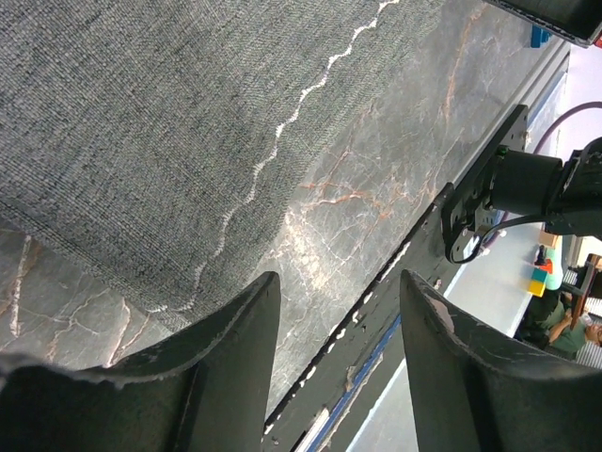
the spot at (94, 55) z distance from camera: 121 mm.
the spot at (231, 372) depth value: 85 mm.
camera range to the spot at (137, 361): 74 mm.
estimated depth of the spot at (92, 147): 130 mm.
farther object (the spot at (534, 201) | the spot at (54, 69)): The spot at (534, 201).
the spot at (4, 250) camera distance: 124 mm.
range the spot at (231, 372) to the spot at (137, 361): 19 mm.
3D distance between the spot at (54, 69) and the spot at (534, 201): 378 mm.
